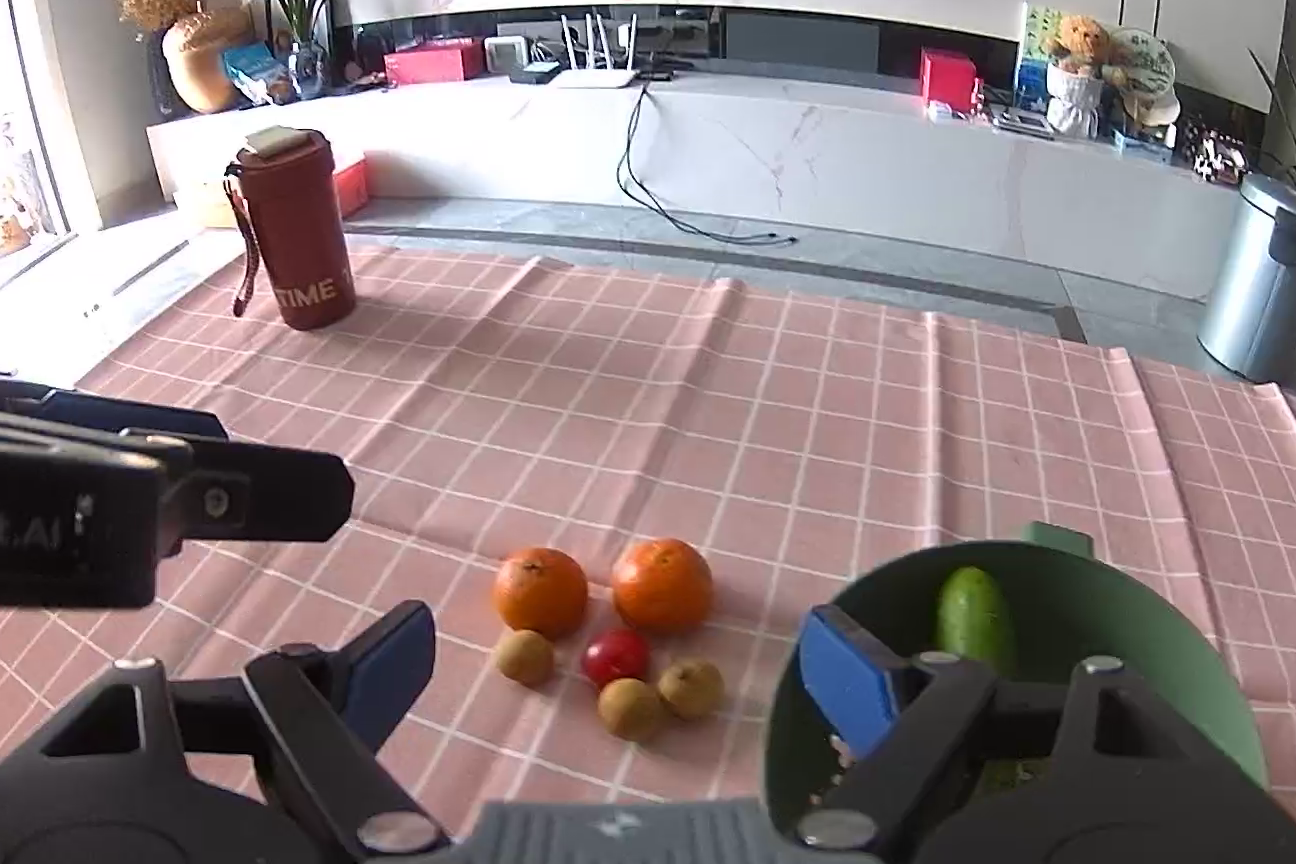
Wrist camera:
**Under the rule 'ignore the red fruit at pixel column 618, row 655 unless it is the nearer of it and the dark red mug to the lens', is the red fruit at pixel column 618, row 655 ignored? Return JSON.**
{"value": "no"}

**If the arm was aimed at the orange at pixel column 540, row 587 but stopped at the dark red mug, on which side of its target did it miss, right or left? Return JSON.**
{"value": "left"}

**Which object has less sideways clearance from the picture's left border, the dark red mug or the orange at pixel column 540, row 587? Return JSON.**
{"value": "the dark red mug"}

